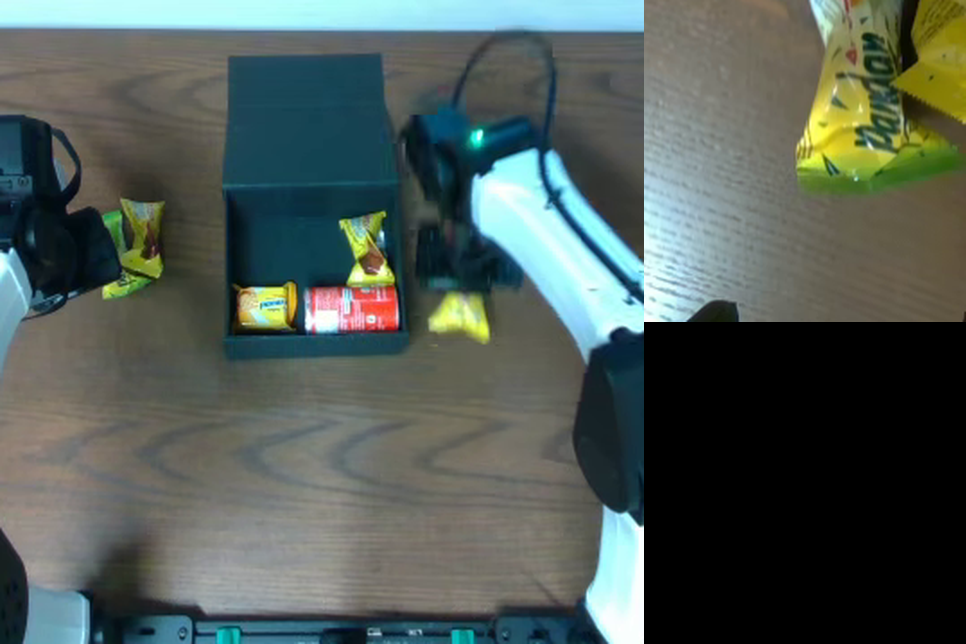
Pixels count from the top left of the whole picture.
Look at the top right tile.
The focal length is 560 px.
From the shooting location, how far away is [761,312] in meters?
0.230

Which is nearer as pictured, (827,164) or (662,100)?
(827,164)

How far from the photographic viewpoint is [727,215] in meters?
0.221

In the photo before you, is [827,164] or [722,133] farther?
[722,133]

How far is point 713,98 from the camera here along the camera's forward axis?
0.696 ft

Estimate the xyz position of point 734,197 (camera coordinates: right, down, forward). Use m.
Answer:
(-0.027, 0.014, 0.220)

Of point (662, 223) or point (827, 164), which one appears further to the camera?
point (662, 223)

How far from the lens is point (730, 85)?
21.2 cm

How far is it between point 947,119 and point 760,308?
10.7 centimetres

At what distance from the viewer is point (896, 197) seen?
0.224 meters

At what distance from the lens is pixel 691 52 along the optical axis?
0.208 metres

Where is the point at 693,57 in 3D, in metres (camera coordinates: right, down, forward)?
(-0.041, -0.038, 0.209)

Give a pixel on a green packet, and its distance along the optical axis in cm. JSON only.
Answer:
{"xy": [856, 13], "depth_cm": 17.2}

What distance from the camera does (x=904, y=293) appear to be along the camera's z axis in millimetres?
232

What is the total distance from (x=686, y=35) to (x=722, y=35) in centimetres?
1.3

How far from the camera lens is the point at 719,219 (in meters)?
0.221

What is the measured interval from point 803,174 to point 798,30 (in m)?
0.059

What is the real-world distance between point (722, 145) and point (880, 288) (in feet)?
0.285
